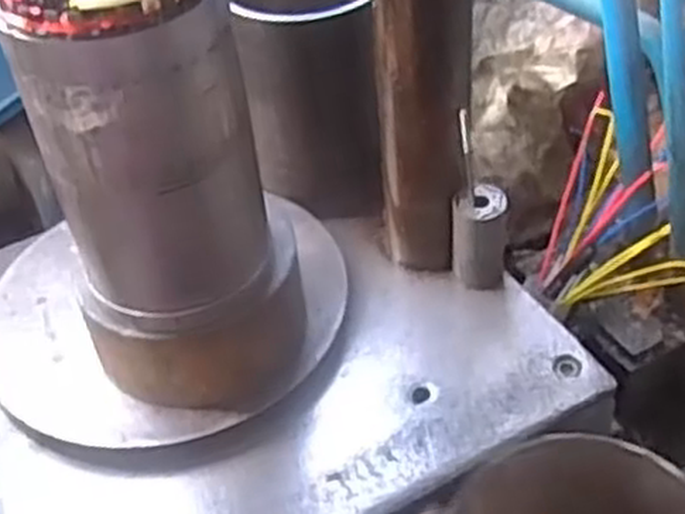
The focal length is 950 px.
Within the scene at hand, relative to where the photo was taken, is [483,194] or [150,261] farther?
[483,194]

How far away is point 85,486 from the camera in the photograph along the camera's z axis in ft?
2.044

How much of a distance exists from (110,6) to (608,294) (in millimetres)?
513

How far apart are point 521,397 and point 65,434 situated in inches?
11.91

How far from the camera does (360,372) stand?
2.164 ft

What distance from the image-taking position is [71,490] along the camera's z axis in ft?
2.038

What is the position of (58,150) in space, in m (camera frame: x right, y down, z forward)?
(-0.151, -0.057, 0.504)

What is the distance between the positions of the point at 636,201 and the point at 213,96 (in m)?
0.415

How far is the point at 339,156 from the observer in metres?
0.750

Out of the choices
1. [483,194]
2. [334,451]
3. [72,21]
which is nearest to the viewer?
[72,21]

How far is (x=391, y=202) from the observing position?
71.0 centimetres

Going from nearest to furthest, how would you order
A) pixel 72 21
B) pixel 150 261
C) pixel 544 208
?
pixel 72 21 < pixel 150 261 < pixel 544 208

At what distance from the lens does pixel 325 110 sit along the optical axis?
0.727m

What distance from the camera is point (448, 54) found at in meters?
0.619

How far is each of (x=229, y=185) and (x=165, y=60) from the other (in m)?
0.095

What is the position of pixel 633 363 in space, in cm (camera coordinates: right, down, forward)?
(23.7, 8.7, 76.8)

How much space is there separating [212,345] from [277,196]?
210mm

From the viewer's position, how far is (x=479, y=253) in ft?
2.270

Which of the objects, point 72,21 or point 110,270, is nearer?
point 72,21

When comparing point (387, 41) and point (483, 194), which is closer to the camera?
point (387, 41)

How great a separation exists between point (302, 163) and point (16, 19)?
0.325 metres

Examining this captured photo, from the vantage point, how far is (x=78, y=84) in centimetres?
46.6

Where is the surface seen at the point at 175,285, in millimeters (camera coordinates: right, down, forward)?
(-99, 17, 561)
